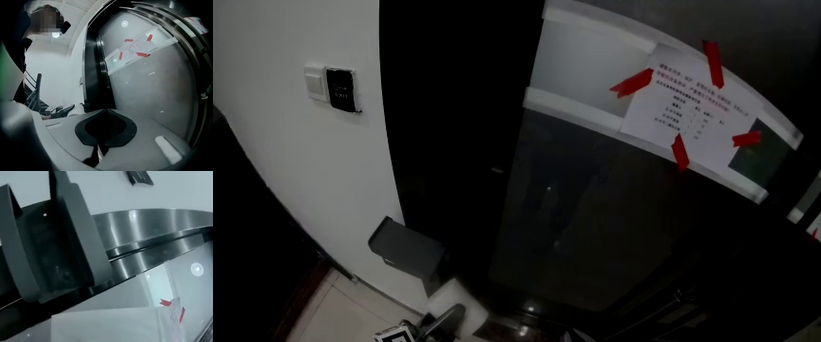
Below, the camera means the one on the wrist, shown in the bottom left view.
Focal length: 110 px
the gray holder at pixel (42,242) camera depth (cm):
18.5
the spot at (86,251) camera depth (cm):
11.6
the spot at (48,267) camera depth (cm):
18.0
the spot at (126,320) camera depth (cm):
6.2
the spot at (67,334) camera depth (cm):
6.1
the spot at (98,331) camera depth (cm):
5.9
